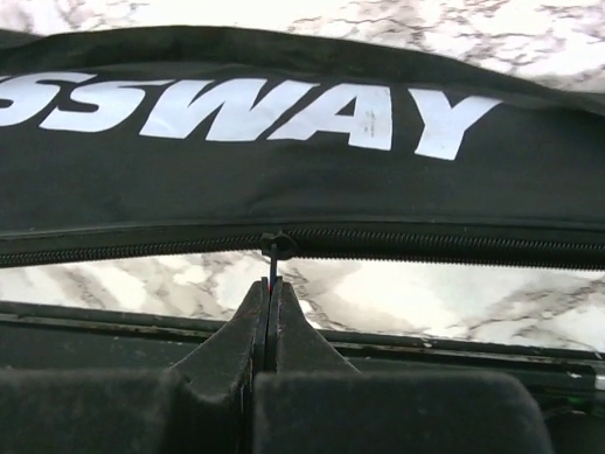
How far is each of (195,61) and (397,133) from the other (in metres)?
0.140

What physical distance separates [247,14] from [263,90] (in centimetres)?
5.9

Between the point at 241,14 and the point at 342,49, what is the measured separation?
0.210 feet

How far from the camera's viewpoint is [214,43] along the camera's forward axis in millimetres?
269

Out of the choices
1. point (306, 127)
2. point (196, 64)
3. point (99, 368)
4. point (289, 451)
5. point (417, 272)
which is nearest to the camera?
point (289, 451)

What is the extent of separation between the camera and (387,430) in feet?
0.103

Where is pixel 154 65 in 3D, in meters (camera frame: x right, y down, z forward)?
(-0.090, -0.098, 0.276)

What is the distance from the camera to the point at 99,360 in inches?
14.83

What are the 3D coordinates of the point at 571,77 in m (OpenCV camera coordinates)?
(0.141, -0.078, 0.241)

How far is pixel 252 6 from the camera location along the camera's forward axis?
0.263 m

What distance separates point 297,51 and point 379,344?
0.197m

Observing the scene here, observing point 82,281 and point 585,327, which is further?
point 82,281

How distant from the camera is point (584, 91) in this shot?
24.0 cm

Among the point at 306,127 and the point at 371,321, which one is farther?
the point at 371,321

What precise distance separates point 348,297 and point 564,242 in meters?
0.168

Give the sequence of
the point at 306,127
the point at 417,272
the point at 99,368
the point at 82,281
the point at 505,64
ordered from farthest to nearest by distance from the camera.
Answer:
the point at 99,368 > the point at 82,281 > the point at 417,272 > the point at 505,64 > the point at 306,127

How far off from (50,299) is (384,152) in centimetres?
30.9

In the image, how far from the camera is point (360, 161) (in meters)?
0.187

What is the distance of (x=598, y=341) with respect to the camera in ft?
0.925

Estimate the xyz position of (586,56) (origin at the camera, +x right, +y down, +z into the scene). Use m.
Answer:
(0.146, -0.088, 0.237)

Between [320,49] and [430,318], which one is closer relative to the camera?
[320,49]

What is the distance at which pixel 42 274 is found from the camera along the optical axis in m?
0.359

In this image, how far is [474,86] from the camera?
0.239 metres
